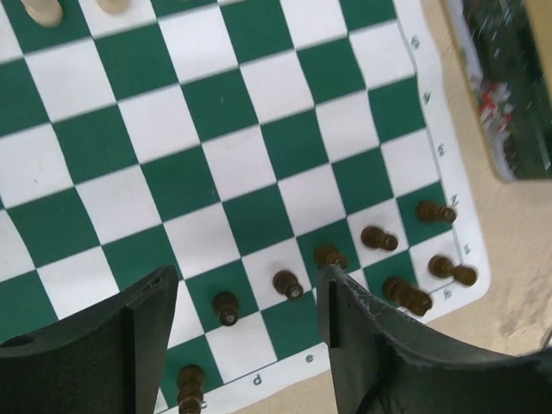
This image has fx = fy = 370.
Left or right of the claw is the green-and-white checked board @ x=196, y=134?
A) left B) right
A
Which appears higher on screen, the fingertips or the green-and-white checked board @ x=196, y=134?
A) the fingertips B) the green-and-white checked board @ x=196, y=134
B
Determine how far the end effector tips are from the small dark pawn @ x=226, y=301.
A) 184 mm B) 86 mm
B
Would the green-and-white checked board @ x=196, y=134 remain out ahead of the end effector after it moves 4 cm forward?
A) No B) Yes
B
